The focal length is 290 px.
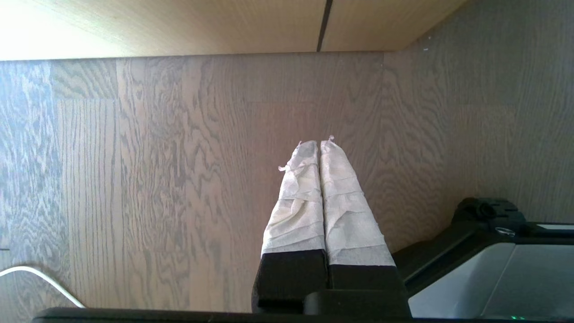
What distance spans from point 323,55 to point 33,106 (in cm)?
61.2

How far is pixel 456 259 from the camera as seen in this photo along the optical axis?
0.364m

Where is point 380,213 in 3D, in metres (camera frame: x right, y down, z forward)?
(0.197, 0.099, 0.613)

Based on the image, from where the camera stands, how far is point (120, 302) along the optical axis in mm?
678

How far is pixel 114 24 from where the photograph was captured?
391 mm

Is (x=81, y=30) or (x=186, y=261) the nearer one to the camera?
(x=81, y=30)

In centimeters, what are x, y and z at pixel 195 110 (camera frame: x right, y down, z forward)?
(-18.7, -11.4, 59.5)

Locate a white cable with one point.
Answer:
(41, 275)

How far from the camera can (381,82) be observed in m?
0.577

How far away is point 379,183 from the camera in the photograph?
0.605 meters

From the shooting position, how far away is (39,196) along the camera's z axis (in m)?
0.646

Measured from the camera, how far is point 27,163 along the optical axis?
632mm

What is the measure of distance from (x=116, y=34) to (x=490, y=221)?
1.993 ft

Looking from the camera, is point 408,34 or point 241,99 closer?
point 408,34

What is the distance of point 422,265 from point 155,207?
0.525 m

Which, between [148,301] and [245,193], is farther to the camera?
[148,301]

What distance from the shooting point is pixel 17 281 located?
68.6 centimetres

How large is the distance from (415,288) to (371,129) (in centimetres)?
31.6
